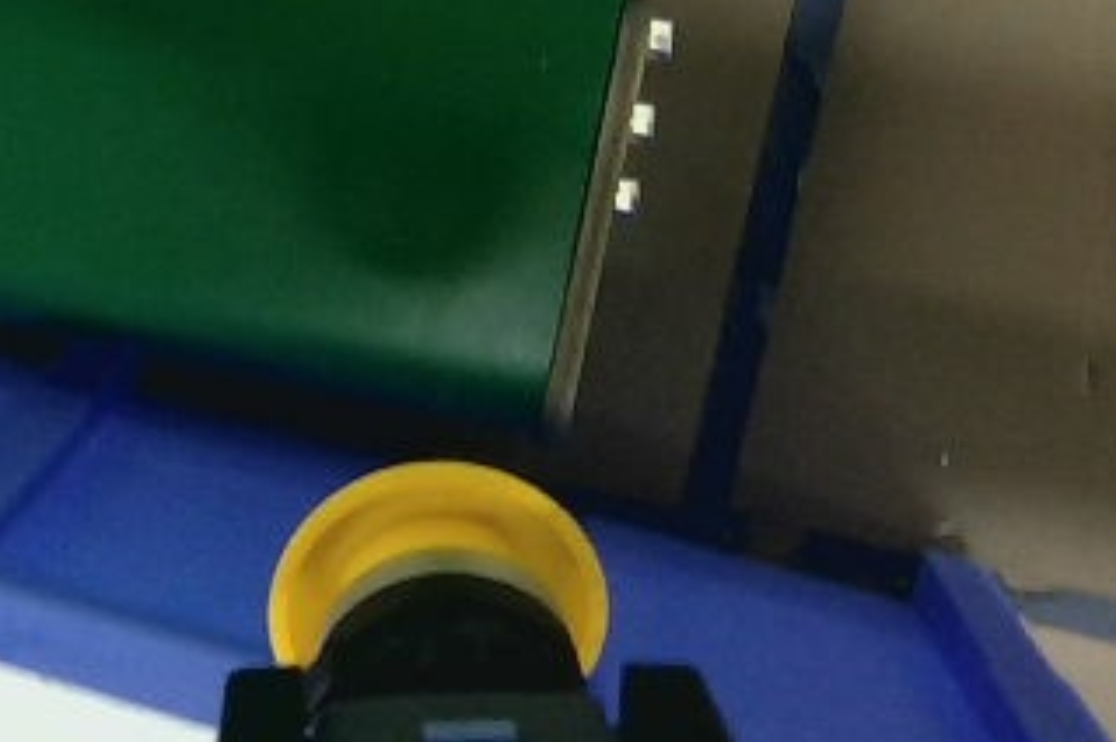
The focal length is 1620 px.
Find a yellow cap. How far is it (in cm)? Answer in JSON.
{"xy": [432, 516], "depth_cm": 18.2}
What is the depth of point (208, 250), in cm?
28.9
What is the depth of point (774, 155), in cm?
34.9
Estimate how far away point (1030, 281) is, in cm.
34.6
